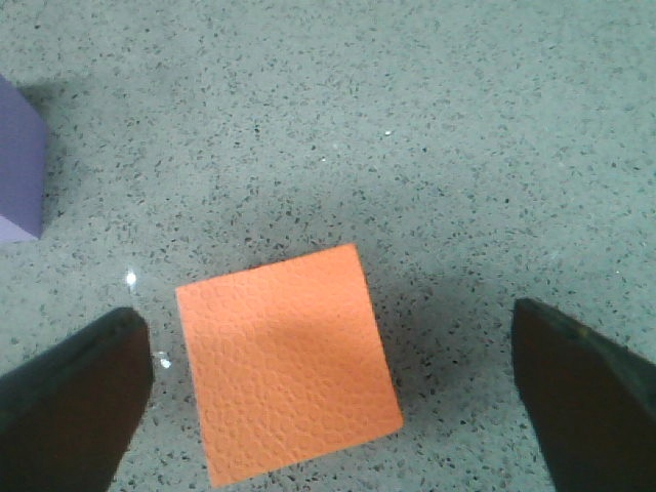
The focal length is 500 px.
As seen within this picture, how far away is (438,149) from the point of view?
0.247m

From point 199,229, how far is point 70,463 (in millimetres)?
161

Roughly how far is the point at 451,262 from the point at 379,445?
0.272 ft

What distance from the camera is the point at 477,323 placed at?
0.719 ft

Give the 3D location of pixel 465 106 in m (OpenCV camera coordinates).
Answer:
(0.069, -0.059, 0.255)

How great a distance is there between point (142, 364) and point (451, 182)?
0.592ft

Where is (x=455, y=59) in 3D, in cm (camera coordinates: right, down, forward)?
(6.6, -8.5, 26.4)

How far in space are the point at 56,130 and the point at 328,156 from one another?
0.130 meters

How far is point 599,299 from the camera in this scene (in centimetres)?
22.4

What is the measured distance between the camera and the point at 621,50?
0.270m

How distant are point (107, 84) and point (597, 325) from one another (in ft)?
0.837

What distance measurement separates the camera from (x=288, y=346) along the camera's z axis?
0.506ft

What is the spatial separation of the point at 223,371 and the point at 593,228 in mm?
181

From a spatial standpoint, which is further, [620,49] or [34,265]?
[620,49]

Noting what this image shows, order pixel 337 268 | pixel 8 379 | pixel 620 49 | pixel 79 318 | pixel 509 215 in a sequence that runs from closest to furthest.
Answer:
1. pixel 8 379
2. pixel 337 268
3. pixel 79 318
4. pixel 509 215
5. pixel 620 49

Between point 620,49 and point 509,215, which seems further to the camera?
point 620,49

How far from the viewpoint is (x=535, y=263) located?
0.229 metres

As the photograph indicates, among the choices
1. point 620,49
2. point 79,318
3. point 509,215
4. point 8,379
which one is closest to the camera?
point 8,379

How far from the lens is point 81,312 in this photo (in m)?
0.214

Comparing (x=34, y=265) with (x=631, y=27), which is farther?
(x=631, y=27)

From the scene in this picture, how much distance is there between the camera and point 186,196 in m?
0.234

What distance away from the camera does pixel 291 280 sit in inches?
6.36

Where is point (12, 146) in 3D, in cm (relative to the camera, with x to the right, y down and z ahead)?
(-12.8, -3.1, 20.6)
